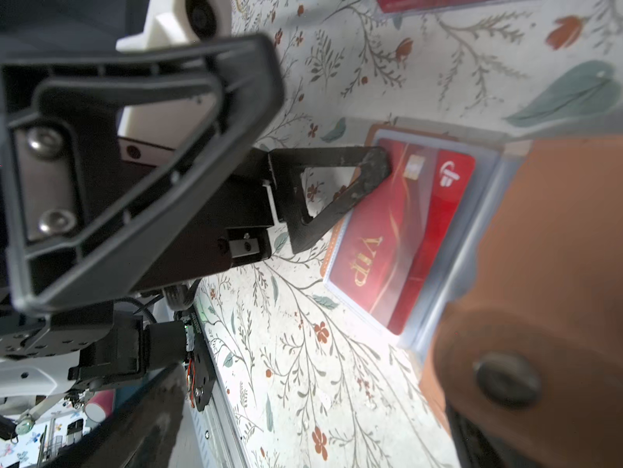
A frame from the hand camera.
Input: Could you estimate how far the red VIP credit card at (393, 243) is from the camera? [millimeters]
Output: I'd say 138 mm.
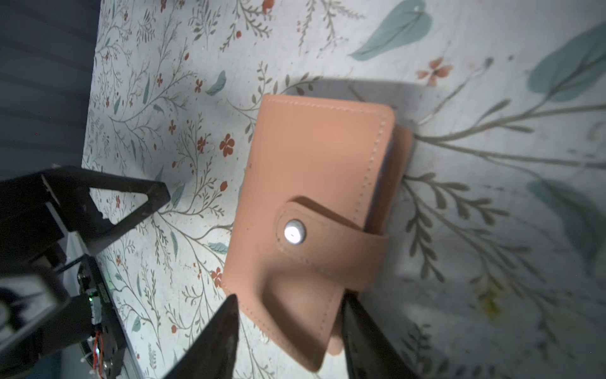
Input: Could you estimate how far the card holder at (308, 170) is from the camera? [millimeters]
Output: I'd say 90 mm.
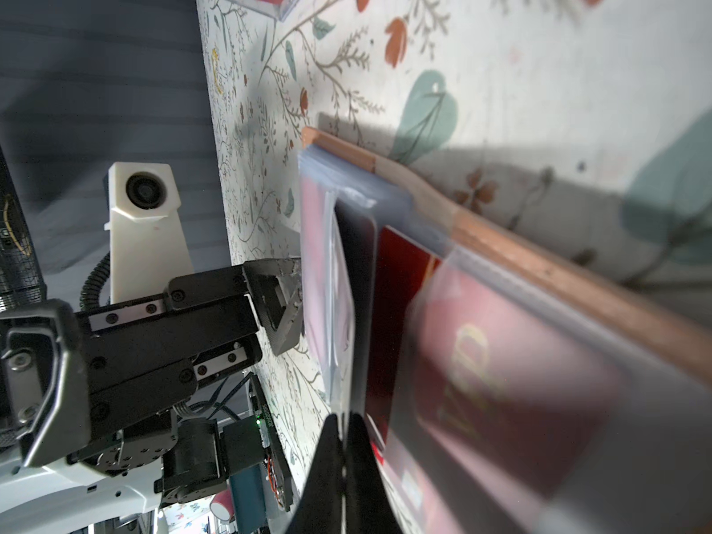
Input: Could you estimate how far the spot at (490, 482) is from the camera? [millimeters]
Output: I'd say 66 mm.
